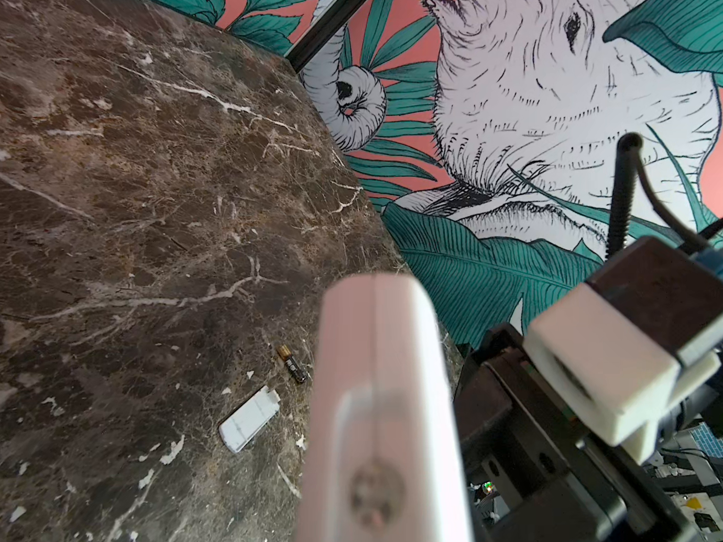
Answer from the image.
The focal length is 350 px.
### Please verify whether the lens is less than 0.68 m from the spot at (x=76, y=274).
Yes

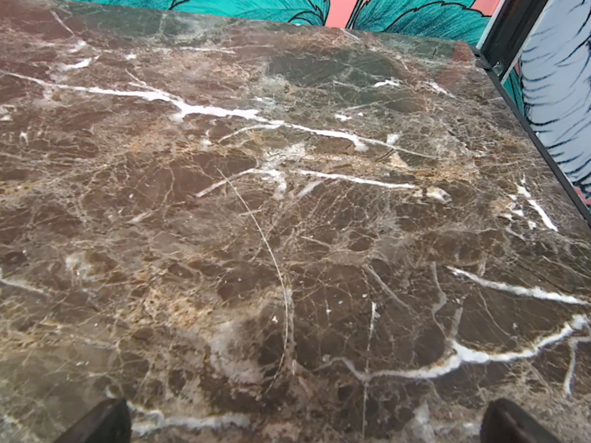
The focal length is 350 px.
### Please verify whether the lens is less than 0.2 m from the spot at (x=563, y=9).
No

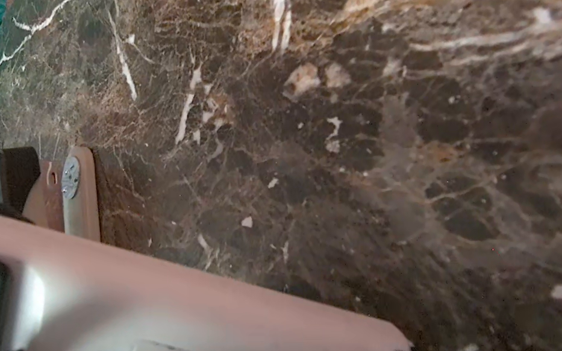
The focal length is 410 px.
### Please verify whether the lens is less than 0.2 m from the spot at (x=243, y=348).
Yes

